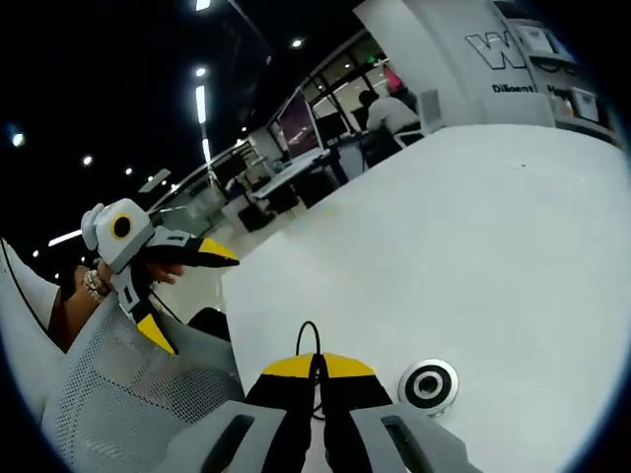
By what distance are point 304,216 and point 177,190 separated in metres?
5.125

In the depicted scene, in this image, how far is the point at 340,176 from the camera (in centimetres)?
76.6

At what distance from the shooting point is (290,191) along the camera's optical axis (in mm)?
3170

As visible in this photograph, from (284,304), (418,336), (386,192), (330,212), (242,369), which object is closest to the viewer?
(418,336)

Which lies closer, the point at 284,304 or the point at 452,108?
the point at 284,304

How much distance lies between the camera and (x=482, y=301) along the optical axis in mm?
139

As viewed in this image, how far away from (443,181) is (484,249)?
0.225 m

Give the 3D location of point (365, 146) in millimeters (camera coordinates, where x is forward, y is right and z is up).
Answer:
(1804, 453, 1002)

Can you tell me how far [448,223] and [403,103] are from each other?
189.4 centimetres

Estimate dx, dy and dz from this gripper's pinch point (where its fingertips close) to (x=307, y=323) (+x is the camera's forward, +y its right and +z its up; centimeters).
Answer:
(9.7, -1.6, -2.0)

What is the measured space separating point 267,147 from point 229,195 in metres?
2.154

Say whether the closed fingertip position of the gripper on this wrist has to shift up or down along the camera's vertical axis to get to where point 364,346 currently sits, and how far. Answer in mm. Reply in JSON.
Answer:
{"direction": "down", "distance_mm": 25}

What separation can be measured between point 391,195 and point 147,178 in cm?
486.4

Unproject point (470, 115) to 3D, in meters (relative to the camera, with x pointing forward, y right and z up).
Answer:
(1.152, 1.316, 1.161)

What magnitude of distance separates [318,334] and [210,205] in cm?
508.8

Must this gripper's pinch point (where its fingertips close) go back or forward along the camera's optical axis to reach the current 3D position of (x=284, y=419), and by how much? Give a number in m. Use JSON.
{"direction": "back", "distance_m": 0.077}

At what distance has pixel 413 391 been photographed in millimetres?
101

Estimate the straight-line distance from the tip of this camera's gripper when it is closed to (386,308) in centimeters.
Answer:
9.4

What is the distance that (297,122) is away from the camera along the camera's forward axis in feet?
2.093

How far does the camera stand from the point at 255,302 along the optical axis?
319mm

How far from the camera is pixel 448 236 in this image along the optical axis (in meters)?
0.227

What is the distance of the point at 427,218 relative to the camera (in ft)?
0.918

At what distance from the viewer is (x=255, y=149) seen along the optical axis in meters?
4.683

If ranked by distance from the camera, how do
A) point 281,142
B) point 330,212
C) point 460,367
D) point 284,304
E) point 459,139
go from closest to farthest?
point 460,367 → point 284,304 → point 330,212 → point 459,139 → point 281,142

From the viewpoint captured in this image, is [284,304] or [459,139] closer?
[284,304]

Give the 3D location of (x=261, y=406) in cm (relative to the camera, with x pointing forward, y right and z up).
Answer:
(5.5, -1.9, -5.4)

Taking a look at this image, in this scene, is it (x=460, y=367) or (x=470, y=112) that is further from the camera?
(x=470, y=112)
